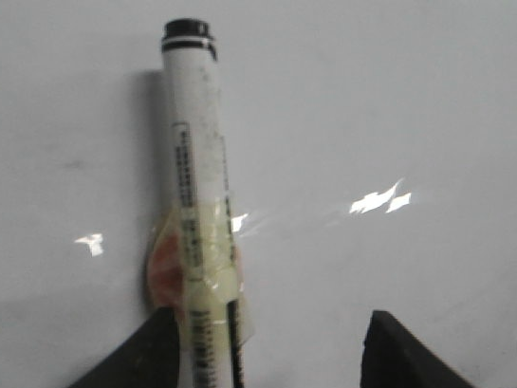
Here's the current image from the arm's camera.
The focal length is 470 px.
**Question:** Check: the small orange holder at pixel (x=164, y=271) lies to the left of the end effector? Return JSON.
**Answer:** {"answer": true}

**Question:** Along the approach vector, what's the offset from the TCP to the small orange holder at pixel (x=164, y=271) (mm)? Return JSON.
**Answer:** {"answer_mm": 18}

